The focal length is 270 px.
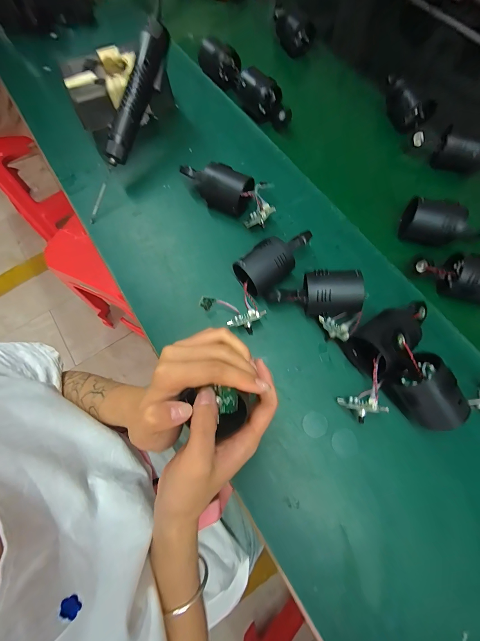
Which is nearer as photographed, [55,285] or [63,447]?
[63,447]

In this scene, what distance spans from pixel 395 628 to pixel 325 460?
6.40 inches

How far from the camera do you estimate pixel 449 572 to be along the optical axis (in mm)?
283

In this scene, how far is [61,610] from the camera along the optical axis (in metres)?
0.177

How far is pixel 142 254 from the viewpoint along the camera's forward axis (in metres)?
0.404

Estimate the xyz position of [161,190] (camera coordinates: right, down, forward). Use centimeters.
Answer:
(-13.0, -21.3, 44.9)

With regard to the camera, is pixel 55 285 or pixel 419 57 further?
pixel 55 285

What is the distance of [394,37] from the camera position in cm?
70.9

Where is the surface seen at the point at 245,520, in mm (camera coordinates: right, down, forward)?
(8, 311, 426)

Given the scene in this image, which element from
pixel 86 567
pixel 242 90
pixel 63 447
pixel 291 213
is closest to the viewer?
pixel 86 567

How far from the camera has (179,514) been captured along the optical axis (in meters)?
0.196

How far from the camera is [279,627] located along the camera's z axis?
2.483ft

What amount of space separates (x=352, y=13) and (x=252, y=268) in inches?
37.61

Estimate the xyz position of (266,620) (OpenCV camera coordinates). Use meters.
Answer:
(0.082, 0.928, 0.845)

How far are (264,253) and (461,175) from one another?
1.322 ft

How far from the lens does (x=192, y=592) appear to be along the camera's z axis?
0.767 feet

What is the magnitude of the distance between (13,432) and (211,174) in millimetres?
374

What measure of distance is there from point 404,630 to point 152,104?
784 millimetres

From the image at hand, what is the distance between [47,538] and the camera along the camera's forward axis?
19.9cm

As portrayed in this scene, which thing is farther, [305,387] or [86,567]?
[305,387]

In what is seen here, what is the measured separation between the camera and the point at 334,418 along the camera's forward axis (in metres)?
0.328

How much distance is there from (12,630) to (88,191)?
496mm

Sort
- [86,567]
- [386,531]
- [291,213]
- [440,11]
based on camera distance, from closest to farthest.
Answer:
[86,567] → [386,531] → [291,213] → [440,11]
